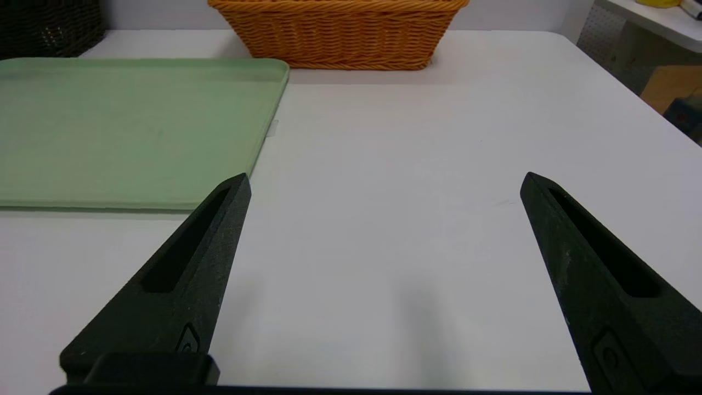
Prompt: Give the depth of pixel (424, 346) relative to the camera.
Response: 18.8 centimeters

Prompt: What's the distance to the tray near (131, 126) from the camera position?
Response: 35.2 centimeters

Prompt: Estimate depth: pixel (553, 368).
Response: 17.9 centimeters

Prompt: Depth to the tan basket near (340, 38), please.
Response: 41.4 centimeters

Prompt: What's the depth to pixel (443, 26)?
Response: 40.4 centimeters

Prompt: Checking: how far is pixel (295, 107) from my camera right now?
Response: 38.0 centimeters

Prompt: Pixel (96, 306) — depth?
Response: 20.7 centimeters

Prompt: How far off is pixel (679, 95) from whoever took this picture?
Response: 141.2 centimeters

